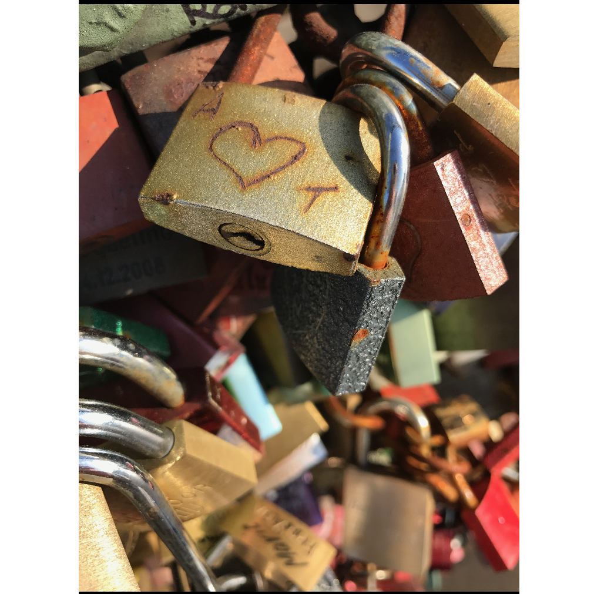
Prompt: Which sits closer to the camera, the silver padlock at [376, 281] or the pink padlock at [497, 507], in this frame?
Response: The silver padlock

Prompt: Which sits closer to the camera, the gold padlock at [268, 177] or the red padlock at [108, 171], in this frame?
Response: The gold padlock

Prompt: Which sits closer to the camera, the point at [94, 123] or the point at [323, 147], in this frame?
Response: The point at [323, 147]

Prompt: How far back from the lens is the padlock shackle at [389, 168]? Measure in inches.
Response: 4.5 inches

